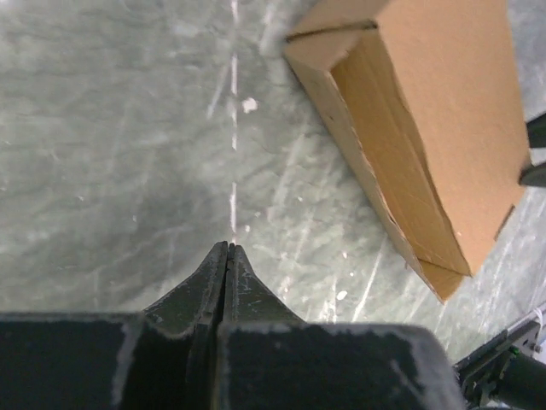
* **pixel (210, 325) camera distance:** 7.1 cm
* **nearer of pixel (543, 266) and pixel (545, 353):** Pixel (543, 266)
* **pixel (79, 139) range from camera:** 13.1 cm
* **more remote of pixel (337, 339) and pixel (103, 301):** Pixel (103, 301)
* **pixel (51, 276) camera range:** 13.5 cm
